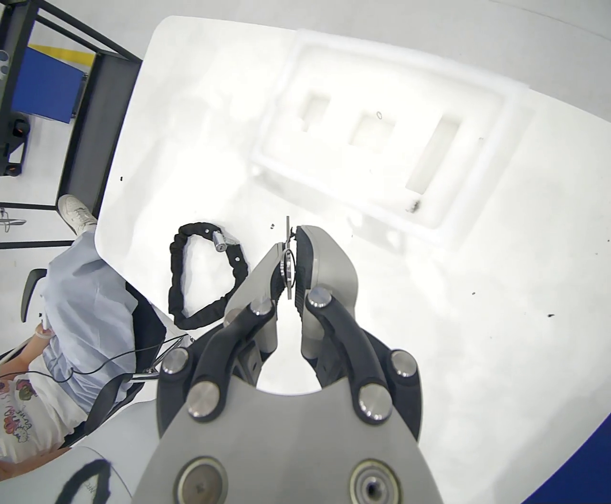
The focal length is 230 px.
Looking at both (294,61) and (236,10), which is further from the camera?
(236,10)

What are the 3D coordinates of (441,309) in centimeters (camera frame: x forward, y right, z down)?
(31.0, 20.1, 9.2)

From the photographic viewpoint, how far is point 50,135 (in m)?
1.740

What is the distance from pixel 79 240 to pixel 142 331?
336 millimetres

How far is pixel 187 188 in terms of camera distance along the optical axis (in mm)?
463

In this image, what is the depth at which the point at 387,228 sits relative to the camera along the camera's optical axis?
1.089 ft

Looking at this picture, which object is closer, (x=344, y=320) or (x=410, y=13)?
(x=344, y=320)

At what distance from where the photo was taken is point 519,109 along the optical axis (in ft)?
0.858

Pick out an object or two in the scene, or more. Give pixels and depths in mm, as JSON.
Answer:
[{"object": "small metal key", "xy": [289, 260], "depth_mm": 110}]

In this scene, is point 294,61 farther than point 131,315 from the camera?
No

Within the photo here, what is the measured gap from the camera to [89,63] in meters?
1.501

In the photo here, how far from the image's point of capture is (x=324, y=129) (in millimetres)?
326

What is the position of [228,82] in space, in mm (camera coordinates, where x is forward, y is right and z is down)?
(414, -130, -301)

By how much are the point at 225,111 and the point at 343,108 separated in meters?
0.234

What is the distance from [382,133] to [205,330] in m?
0.473

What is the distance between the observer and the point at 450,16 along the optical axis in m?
0.759

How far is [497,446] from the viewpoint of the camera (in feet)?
0.931

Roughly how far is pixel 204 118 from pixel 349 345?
502 mm
